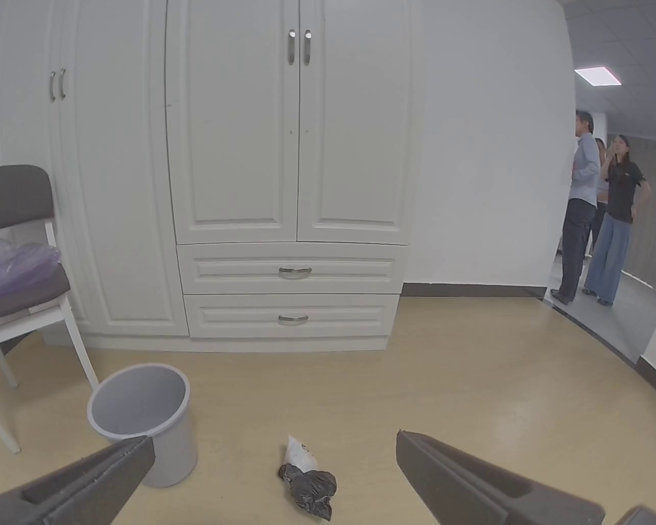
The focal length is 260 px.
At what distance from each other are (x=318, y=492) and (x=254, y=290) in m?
0.65

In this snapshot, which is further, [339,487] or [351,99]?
[351,99]

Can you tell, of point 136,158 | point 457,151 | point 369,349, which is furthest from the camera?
point 457,151

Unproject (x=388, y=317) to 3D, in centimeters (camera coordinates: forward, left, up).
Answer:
(102.4, -23.7, -20.6)

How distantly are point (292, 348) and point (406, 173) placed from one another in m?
0.75

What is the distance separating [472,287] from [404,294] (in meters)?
0.52

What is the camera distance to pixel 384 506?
460 millimetres

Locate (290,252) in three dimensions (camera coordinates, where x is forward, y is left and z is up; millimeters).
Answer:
(870, 122, 36)

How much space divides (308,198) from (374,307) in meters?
0.46

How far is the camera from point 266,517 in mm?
397

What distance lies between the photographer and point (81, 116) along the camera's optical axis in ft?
1.90

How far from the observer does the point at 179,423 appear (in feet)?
1.28

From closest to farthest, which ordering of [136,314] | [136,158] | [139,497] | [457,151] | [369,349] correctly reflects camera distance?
1. [139,497]
2. [136,158]
3. [136,314]
4. [369,349]
5. [457,151]

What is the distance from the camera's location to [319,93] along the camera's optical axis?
2.441 feet

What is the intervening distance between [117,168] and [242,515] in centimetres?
103.3

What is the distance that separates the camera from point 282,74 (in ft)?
2.31

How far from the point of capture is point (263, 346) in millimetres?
970

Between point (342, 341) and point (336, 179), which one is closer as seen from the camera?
point (336, 179)

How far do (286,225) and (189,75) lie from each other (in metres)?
0.56

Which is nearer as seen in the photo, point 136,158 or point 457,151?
point 136,158

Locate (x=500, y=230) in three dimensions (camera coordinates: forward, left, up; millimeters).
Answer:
(1678, -1147, 237)

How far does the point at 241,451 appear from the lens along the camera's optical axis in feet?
1.80

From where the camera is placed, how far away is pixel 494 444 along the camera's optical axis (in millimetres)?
649
